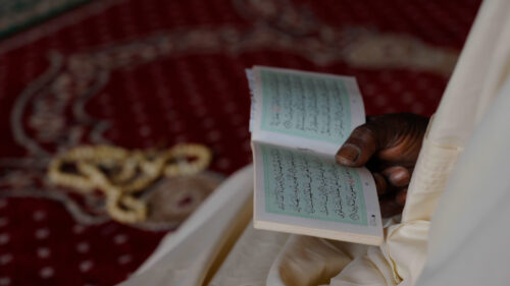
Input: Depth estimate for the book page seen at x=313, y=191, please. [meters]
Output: Depth: 0.788 meters.
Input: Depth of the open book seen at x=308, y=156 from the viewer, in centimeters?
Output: It's roughly 83.0 centimeters from the lens.
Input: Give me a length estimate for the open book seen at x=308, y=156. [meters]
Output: I'd put the open book seen at x=308, y=156 at 0.164 meters.
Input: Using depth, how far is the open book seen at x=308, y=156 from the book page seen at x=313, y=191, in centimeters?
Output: I get 5.2 centimeters.
